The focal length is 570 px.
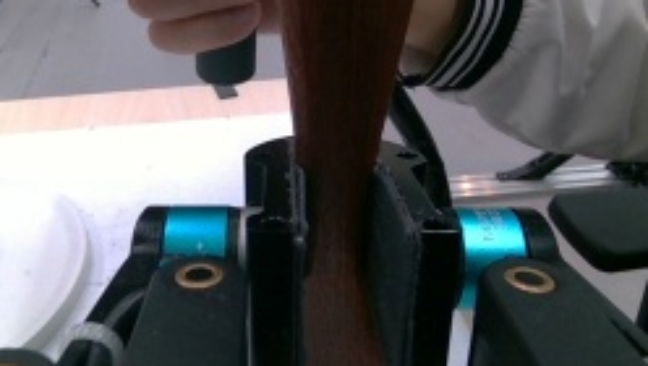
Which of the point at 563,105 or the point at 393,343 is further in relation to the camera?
the point at 563,105

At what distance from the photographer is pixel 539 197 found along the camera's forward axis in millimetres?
1503

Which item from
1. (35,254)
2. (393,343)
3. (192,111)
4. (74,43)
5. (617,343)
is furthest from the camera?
(74,43)

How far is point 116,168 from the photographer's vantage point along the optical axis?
0.460 metres

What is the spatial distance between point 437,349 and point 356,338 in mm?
26

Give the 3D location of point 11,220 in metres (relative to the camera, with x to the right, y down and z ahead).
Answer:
(-0.222, 0.027, 0.386)

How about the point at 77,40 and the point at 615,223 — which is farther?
the point at 77,40

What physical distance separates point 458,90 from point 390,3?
0.751ft

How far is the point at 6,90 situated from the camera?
184.8 centimetres

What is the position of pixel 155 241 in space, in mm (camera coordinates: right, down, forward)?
(-24, 8, 80)

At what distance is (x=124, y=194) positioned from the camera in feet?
1.424

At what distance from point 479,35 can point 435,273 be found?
212mm

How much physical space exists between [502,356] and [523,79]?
24.8 centimetres

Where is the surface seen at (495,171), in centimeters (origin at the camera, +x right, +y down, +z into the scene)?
(46.5, -3.4, 160.1)

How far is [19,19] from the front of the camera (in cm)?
231.7

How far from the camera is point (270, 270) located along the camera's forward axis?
0.078 meters

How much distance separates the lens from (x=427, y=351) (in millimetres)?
84

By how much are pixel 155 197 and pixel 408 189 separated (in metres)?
0.375

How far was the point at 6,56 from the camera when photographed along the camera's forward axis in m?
2.045

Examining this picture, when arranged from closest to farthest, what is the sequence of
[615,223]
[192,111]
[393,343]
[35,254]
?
[393,343] < [35,254] < [615,223] < [192,111]

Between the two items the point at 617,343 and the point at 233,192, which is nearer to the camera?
the point at 617,343

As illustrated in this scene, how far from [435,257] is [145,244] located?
4.1 centimetres

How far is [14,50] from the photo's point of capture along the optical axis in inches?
81.66
